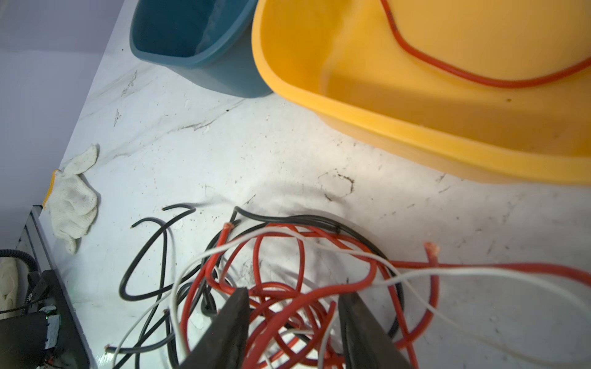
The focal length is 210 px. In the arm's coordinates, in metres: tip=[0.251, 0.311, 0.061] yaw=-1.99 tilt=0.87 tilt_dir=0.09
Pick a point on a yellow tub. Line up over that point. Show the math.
Yellow tub: at (331, 59)
Spot straight below the gripper: (323, 280)
Gap right in the image ≈ 0.016 m
Gap up in the image ≈ 0.142 m
Image right, in the arm's axes = (cos(yaw), sin(yaw)) = (cos(-1.99), sin(-1.99)) = (-0.407, -0.913)
Image up, in the arm's axes = (-sin(yaw), cos(yaw)) = (0.913, -0.407)
Move = gap right × image right + gap up × image up = 0.016 × (-0.407, -0.913) + 0.142 × (0.913, -0.407) = (0.123, -0.072) m
New position = tip + move = (0.251, 0.311) + (0.123, -0.072) = (0.374, 0.239) m
Distance to move = √(0.123² + (-0.072)²) = 0.143 m
Already lined up (within 0.02 m)? 0.143 ≥ 0.02, so no
